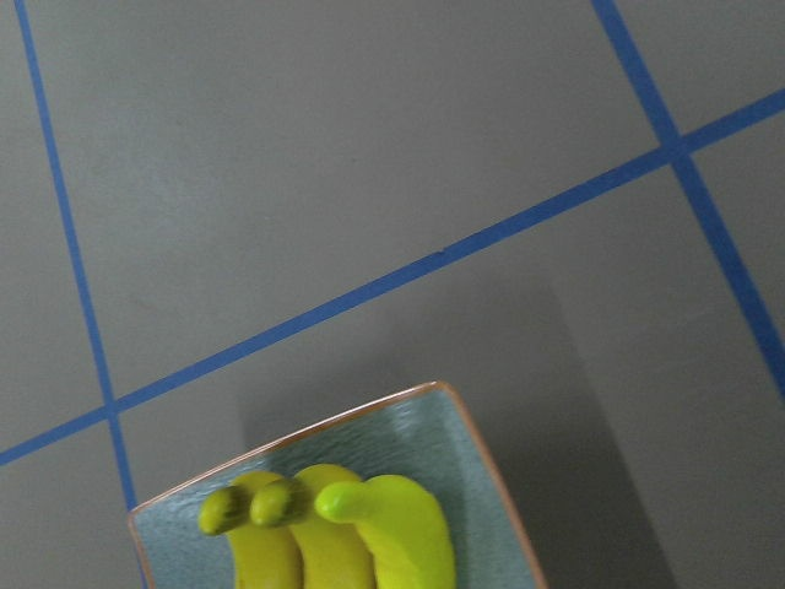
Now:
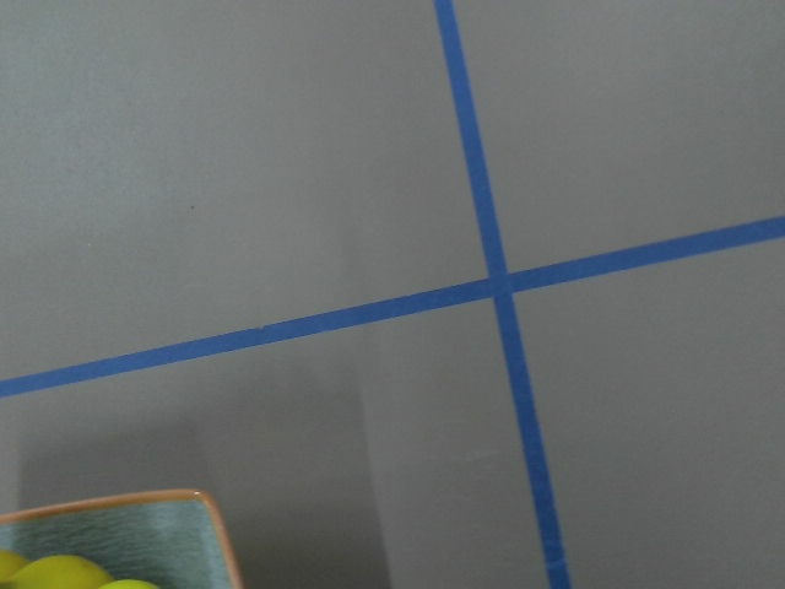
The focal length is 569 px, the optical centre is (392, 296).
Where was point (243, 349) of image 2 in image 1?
[431, 272]
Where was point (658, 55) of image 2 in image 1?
out of view
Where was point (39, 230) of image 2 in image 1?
[220, 218]
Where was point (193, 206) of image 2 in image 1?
[353, 159]
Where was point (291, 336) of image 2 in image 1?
[474, 250]
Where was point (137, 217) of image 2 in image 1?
[305, 183]
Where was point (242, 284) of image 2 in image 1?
[415, 215]
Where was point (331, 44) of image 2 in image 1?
out of view
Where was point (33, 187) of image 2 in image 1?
[206, 183]
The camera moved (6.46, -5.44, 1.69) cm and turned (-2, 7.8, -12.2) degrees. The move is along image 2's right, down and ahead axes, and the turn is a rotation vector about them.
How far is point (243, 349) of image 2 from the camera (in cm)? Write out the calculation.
Match in image 1: (431, 272)
Lens distortion: small
Corrected for the turn = (431, 272) rotated by (2, -7.8, 12.2) degrees = (360, 253)
Shift in x = 360 - 243 = 117 px
Pixels from centre = 360 - 392 = -32 px
Depth = (focal length * move right - pixels from centre * move ahead) / shift = (569 * 6.46 - (-32) * 1.69) / 117 = (3675.74 - (-54.08)) / 117 = 3729.82 / 117 = 31.9 cm
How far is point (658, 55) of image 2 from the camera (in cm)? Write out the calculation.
Match in image 1: out of view, so can't triangulate
Estimated depth ~ 29.8 cm
